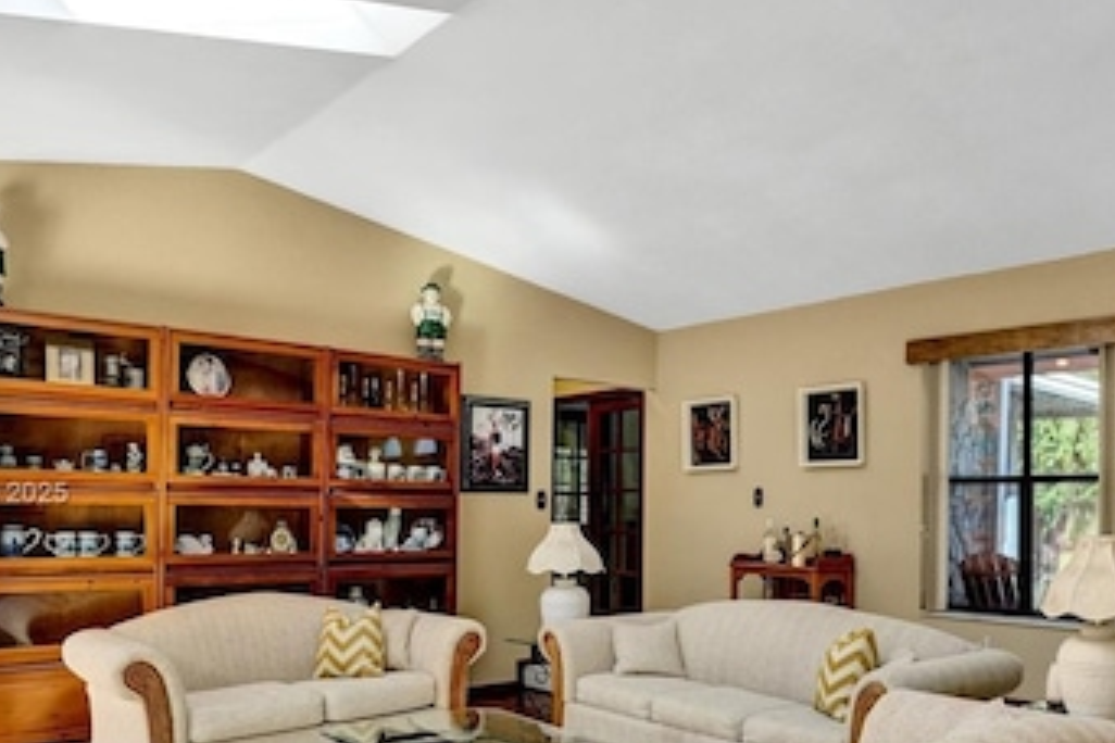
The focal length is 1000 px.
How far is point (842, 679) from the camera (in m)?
4.06
